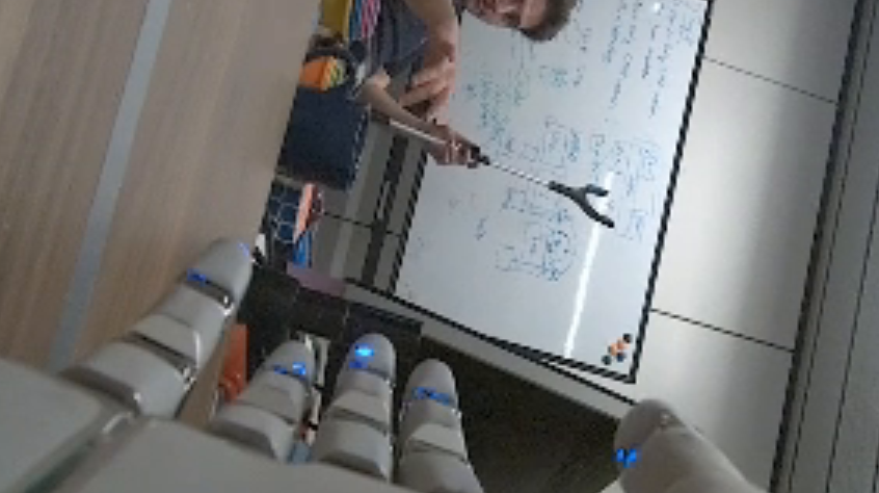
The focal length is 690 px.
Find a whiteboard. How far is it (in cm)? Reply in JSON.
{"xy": [571, 107], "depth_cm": 204.3}
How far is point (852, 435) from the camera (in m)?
2.013
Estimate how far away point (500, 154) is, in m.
2.007
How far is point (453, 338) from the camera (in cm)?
69.8
